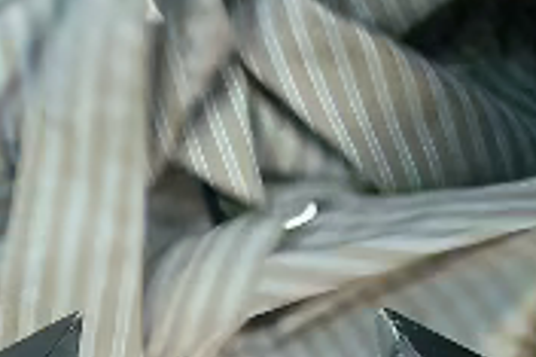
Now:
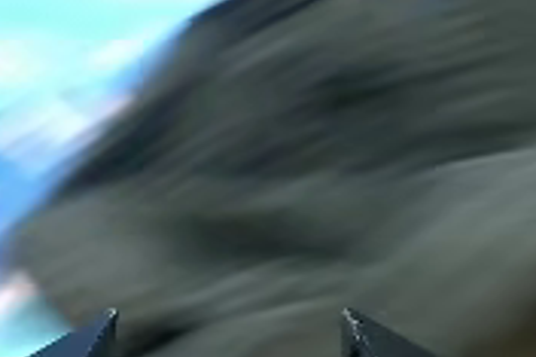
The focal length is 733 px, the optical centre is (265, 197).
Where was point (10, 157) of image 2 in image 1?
out of view
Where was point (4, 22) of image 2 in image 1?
out of view
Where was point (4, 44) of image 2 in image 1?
out of view
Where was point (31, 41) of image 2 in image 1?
out of view
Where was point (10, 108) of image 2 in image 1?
out of view
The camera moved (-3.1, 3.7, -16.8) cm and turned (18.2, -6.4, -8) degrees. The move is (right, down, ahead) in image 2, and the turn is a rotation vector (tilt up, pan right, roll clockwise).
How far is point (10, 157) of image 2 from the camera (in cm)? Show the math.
Same point in image 1: out of view, so can't triangulate
Depth ≈ 45.0 cm
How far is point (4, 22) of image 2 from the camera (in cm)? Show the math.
Same point in image 1: out of view, so can't triangulate
Depth ≈ 45.8 cm
